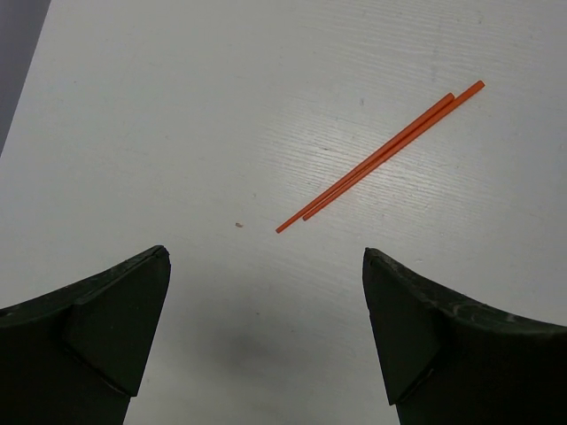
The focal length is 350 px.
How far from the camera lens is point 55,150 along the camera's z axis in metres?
0.335

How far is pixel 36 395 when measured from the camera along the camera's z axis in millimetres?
71

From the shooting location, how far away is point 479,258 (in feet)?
0.938

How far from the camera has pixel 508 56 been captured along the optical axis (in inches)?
11.41

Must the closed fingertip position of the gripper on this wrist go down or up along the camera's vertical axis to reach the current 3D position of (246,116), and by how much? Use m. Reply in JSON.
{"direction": "up", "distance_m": 0.107}

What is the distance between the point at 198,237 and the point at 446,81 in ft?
0.841

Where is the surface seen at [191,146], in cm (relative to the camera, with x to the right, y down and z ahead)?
(-7.8, -6.4, 31.9)

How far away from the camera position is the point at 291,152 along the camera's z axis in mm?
308

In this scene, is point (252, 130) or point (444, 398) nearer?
point (444, 398)

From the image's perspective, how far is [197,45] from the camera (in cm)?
32.2

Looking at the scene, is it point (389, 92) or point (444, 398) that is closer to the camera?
point (444, 398)

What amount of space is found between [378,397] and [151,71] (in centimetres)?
35.7

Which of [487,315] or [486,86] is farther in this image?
[486,86]

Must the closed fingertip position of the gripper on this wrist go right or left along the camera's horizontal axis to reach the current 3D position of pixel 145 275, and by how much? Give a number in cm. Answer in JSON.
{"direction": "left", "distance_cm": 4.1}

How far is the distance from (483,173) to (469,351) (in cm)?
26.9

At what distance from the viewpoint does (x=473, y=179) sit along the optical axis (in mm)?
289

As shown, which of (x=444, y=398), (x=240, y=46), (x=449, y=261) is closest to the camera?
(x=444, y=398)

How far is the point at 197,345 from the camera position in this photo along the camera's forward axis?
1.022 feet

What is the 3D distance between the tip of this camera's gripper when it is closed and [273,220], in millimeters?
159

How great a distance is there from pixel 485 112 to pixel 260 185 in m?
0.201

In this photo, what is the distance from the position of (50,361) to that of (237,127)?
26.6 cm

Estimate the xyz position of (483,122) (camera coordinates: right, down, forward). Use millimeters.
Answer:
(174, -79, 290)

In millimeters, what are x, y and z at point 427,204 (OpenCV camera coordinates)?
(127, -9, 293)

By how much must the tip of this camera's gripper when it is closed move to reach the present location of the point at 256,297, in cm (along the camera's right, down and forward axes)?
(-1.3, 5.5, 15.7)

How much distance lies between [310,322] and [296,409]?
7.6 cm

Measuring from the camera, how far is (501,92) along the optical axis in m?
0.289

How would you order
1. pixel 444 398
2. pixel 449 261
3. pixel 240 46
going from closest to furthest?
1. pixel 444 398
2. pixel 449 261
3. pixel 240 46
